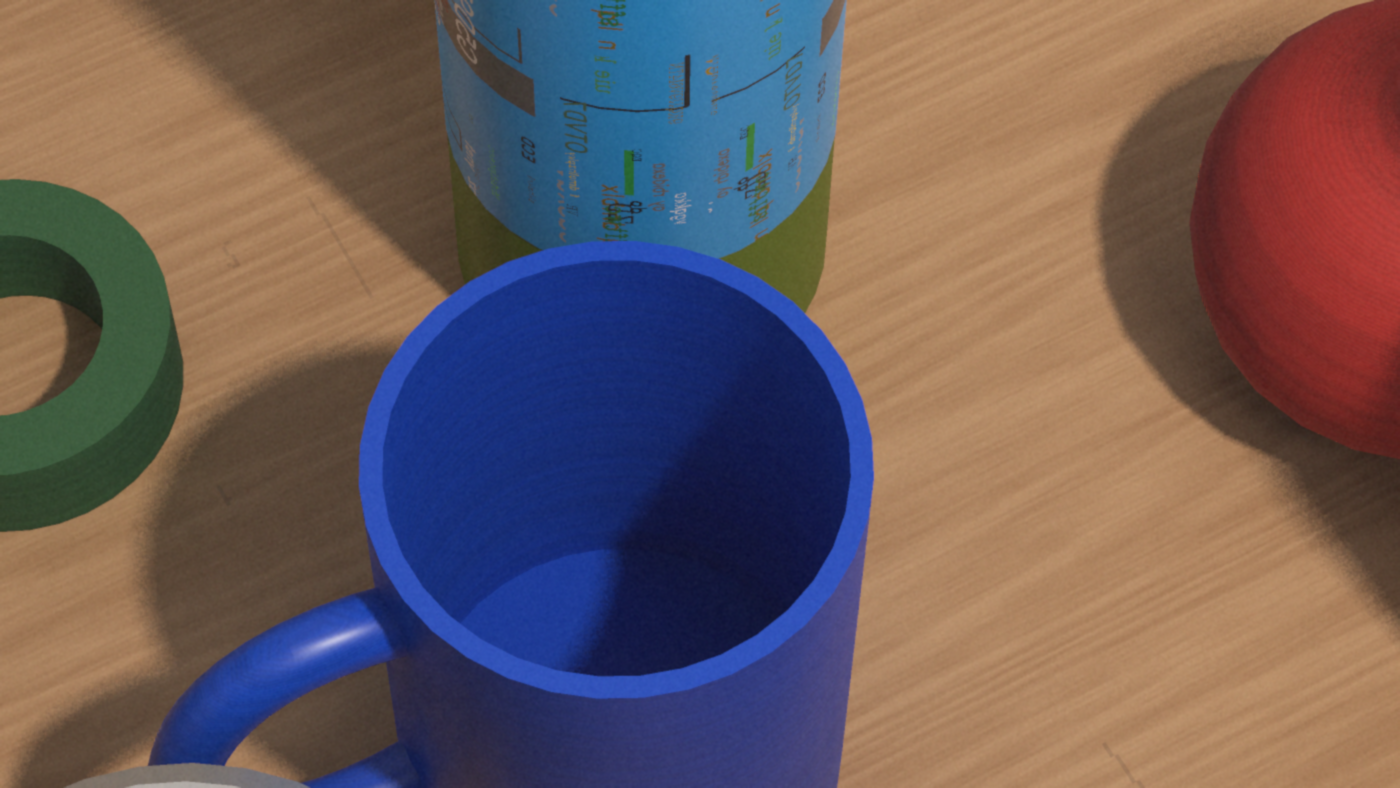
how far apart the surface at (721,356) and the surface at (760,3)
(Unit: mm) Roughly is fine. 49 mm
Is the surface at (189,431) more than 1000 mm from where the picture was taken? no
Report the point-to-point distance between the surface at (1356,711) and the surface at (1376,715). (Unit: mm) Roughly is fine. 3 mm
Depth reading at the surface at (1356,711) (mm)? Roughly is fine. 564 mm
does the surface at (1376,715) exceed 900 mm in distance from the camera no
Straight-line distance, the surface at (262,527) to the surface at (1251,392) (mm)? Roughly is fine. 158 mm
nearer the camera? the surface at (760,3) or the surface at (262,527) the surface at (760,3)
